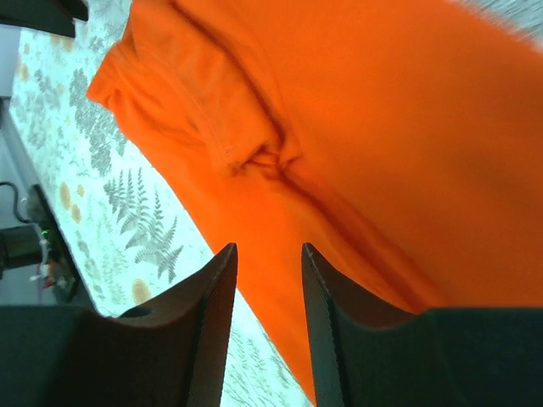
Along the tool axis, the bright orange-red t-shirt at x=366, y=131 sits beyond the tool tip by 0.062 metres.
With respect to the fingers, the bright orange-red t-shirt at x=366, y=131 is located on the right.
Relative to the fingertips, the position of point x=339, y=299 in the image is lower.
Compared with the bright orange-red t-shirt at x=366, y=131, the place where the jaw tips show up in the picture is lower.
